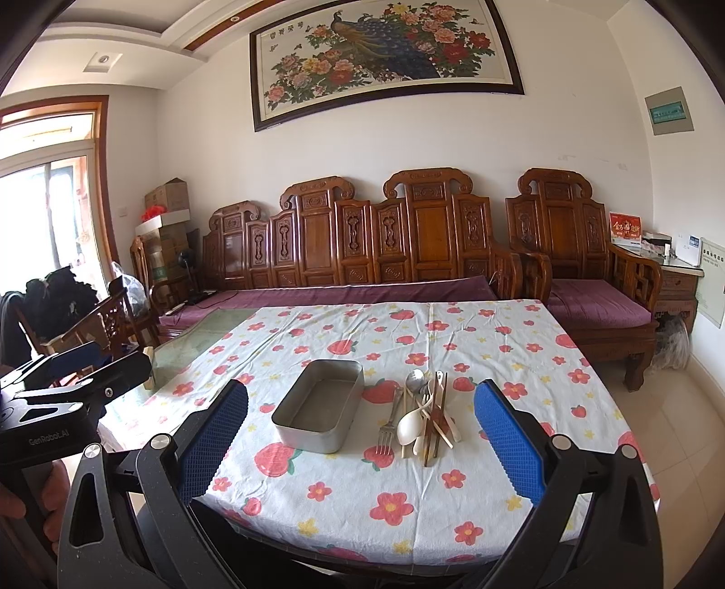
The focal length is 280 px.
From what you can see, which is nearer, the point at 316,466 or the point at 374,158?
the point at 316,466

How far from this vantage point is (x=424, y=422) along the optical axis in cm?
44.5

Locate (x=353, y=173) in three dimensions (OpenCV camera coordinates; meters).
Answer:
(-0.049, -0.822, 1.598)

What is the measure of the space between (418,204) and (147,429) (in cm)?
159.2

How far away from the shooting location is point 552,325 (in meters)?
0.68

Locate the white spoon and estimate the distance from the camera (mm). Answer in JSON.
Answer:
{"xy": [408, 429], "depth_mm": 410}

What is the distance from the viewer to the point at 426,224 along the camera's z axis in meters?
1.52

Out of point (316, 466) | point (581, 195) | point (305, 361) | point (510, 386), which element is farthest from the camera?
point (581, 195)

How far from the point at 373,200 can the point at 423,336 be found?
3.763ft

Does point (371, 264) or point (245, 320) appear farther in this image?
point (371, 264)

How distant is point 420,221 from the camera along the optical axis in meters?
1.52

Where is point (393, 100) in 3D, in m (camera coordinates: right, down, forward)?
(0.201, -1.254, 1.360)

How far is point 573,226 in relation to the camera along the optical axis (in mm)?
1242

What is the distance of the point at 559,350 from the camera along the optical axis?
0.57 meters

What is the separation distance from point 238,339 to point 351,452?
2.036ft

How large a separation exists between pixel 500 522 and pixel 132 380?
0.41m

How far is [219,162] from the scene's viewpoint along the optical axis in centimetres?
178.6

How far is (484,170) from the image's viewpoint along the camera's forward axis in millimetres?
1380
